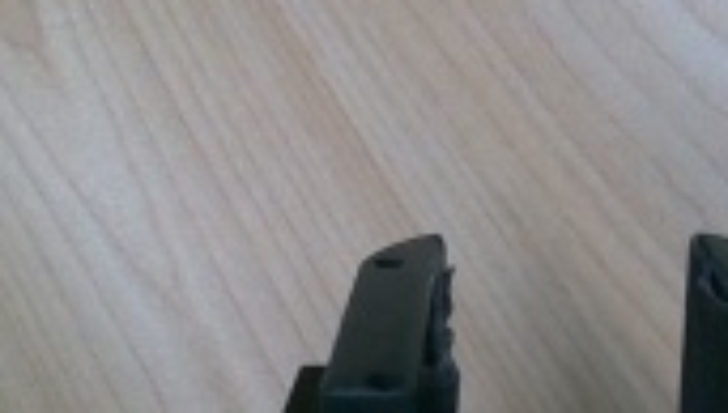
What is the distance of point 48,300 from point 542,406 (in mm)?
79

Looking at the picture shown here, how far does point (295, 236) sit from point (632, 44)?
2.36 inches

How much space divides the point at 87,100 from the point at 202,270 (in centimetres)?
3.6

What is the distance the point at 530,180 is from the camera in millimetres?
139

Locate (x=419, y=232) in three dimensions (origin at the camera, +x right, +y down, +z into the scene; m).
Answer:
(0.009, 0.004, 0.141)

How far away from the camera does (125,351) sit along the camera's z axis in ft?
0.484

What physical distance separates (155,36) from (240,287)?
0.046 meters

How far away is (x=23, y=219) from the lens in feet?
0.518

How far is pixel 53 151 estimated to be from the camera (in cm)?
16.0

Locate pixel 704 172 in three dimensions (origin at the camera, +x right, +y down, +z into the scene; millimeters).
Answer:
(51, -5, 133)

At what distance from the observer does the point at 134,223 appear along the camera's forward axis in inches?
6.01

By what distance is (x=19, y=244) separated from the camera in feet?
0.515

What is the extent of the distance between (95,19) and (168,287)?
1.93 inches

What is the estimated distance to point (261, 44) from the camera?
6.12 inches

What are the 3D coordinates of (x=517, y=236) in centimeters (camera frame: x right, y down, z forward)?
(2.3, 0.5, 13.8)

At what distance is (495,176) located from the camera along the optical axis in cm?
14.1

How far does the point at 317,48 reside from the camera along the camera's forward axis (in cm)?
15.3
